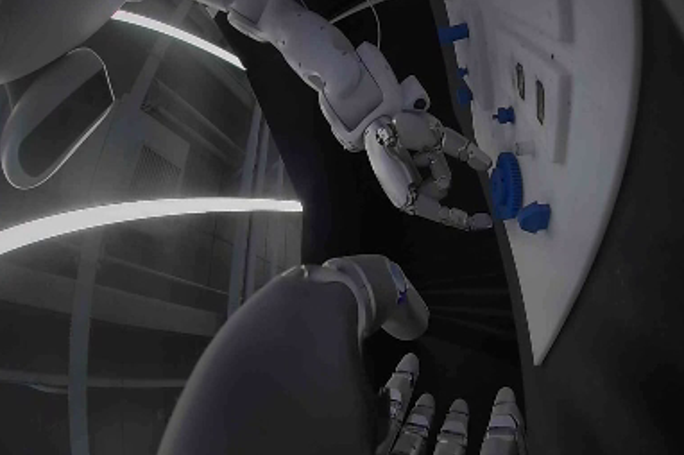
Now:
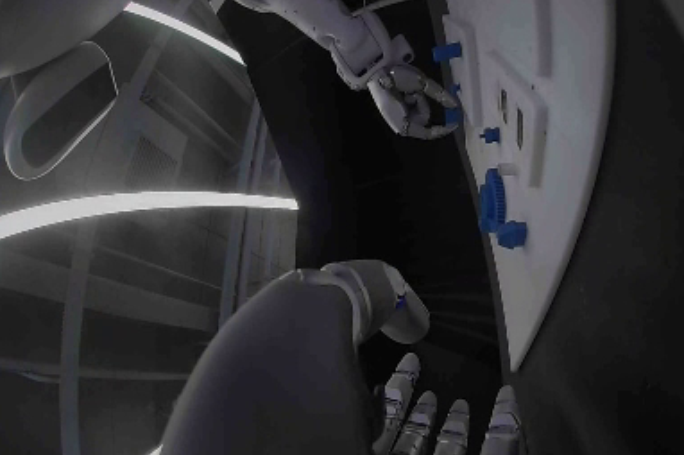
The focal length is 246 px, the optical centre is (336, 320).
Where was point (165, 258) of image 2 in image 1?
[171, 266]
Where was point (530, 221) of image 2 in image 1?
[554, 201]
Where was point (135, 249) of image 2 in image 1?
[140, 258]
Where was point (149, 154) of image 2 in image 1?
[152, 163]
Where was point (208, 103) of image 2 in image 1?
[209, 109]
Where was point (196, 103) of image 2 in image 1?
[197, 109]
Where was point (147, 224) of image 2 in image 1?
[152, 233]
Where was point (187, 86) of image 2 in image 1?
[187, 94]
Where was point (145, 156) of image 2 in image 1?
[148, 165]
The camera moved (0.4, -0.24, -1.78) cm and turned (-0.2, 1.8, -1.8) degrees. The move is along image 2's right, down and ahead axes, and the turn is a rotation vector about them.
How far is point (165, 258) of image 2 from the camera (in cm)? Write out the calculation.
In image 1: (171, 266)
Lens distortion: too large to triangulate
Depth by eye ≈ 191.8 cm
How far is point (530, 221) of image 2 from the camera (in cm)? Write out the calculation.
In image 1: (554, 201)
Lens distortion: too large to triangulate
Depth by eye ≈ 14.8 cm
